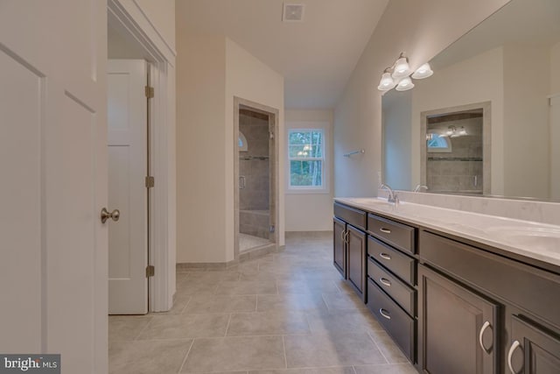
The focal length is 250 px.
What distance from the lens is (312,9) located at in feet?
9.12

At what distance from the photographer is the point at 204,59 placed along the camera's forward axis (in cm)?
302

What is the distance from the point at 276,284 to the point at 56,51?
7.91 feet

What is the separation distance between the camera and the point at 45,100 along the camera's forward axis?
2.21 feet

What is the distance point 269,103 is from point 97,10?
2.86 meters

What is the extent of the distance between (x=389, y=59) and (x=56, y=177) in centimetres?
303

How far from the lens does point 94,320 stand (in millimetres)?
921

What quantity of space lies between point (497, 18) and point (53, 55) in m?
2.12

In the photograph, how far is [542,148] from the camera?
1249 mm

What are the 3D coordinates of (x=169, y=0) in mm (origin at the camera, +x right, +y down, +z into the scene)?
(-899, -1514, 2055)

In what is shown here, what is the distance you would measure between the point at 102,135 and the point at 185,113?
2177 mm

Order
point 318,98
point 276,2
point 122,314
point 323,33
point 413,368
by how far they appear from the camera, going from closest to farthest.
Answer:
point 413,368
point 122,314
point 276,2
point 323,33
point 318,98

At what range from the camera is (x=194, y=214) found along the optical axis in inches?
119

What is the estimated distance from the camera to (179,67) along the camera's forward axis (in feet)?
9.88

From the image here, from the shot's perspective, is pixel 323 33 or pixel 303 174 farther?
pixel 303 174

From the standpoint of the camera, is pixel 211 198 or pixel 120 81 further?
pixel 211 198

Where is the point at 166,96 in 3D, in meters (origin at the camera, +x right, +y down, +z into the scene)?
(-0.90, -0.72, 2.01)

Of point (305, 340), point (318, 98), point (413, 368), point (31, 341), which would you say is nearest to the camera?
point (31, 341)

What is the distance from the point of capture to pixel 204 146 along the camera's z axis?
302 cm

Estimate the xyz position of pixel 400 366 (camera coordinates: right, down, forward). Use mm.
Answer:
(675, 1007, 1420)

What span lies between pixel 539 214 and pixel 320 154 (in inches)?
156

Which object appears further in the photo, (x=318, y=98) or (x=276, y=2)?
(x=318, y=98)

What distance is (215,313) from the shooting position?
2021 millimetres
